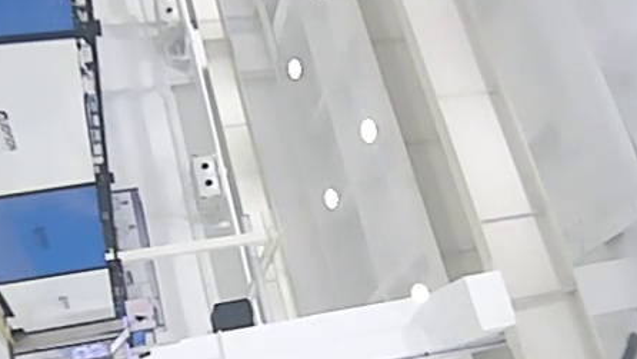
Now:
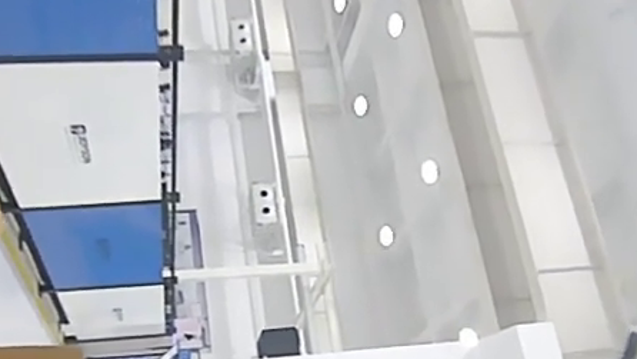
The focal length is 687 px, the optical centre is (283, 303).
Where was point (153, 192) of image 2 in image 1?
[87, 174]
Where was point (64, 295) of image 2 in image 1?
[6, 288]
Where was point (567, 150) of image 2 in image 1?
[501, 100]
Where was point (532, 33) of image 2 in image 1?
out of view
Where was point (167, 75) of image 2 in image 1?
[89, 52]
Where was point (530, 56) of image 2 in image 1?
[458, 7]
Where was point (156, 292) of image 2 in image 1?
[101, 276]
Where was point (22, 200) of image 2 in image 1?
out of view
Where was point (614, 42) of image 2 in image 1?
out of view
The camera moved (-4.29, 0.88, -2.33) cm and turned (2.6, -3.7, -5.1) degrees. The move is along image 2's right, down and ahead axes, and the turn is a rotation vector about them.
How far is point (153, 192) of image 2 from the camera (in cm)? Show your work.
In image 1: (87, 174)
Lens distortion: small
Without the rotation = (87, 174) rotated by (-2.6, 3.7, 5.1) degrees = (146, 193)
Disparity in x = 146 − 153 = -7 px, too small to triangulate
Depth by eye ≈ 398.5 cm
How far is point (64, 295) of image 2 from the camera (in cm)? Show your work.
In image 1: (6, 288)
Lens distortion: small
Without the rotation = (6, 288) rotated by (-2.6, 3.7, 5.1) degrees = (57, 297)
Disparity in x = 57 − 64 = -7 px, too small to triangulate
Depth by eye ≈ 513.5 cm
